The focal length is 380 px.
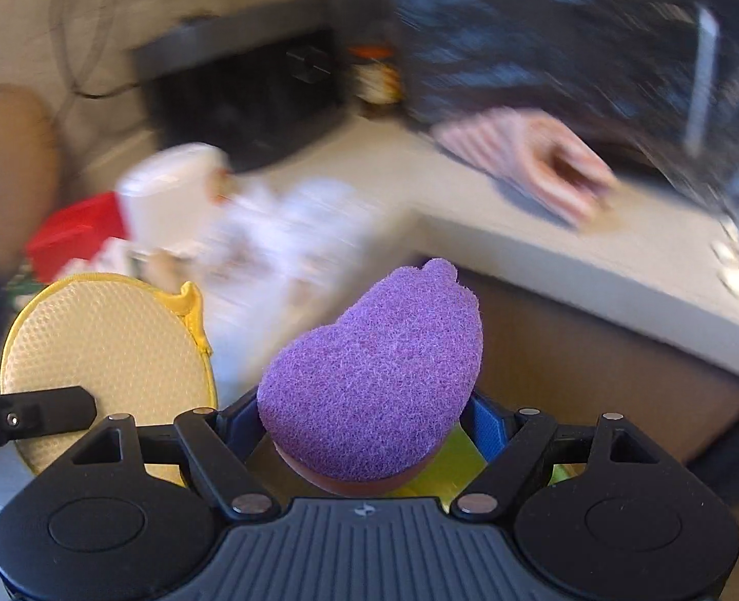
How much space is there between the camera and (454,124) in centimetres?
39.2

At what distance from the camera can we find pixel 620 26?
0.715 feet

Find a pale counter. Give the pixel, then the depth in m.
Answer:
(592,273), 0.268 m

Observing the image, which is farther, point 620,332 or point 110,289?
point 620,332

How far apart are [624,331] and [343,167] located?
34.5 centimetres

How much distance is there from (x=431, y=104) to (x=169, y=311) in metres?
0.390

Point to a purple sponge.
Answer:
[376,375]

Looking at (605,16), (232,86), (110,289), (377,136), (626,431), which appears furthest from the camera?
(377,136)

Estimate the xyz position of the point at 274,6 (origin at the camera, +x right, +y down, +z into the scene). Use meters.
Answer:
(-0.108, -0.334, 0.334)

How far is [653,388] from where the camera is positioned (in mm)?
304

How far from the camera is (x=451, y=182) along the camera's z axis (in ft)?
1.228

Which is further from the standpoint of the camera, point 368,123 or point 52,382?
point 368,123

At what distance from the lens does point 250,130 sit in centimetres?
41.7

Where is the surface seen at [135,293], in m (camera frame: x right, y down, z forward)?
(-0.101, -0.003, 0.145)

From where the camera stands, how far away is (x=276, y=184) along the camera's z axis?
42.8 centimetres

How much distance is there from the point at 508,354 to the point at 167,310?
0.362m

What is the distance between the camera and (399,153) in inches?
17.31

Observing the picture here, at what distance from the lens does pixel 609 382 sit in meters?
0.337

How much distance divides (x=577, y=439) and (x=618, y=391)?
0.339m
